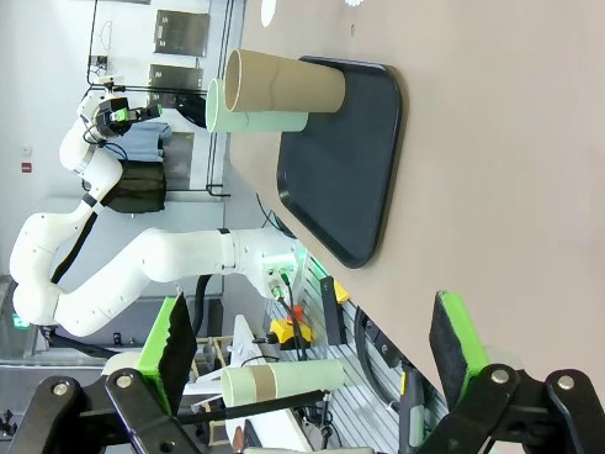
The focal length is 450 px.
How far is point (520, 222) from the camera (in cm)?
34.6
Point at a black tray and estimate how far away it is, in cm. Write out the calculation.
Pixel: (334, 174)
Edges: (322, 242), (353, 62)
Apparent size = sqrt((353 - 322)**2 + (242 - 62)**2) = 183 px
Real size ~ 26.3 cm
Depth = focal length * real size / apparent size = 450 * 26.3 / 183 = 64.7 cm
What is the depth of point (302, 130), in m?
0.75
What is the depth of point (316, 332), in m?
1.02
